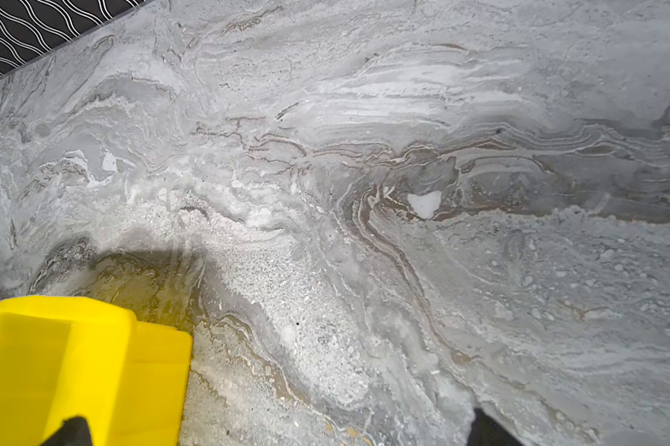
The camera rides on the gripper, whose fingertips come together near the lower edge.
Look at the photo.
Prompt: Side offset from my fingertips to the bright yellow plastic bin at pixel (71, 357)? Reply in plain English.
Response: Relative to the jaws, the side-to-side position of the bright yellow plastic bin is 199 mm left.

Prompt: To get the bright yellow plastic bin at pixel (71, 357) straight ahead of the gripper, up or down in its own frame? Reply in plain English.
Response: In the tool frame, the vertical direction toward the bright yellow plastic bin at pixel (71, 357) is down.

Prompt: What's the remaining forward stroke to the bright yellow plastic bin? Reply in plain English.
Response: The approach-axis offset between the TCP and the bright yellow plastic bin is 213 mm.

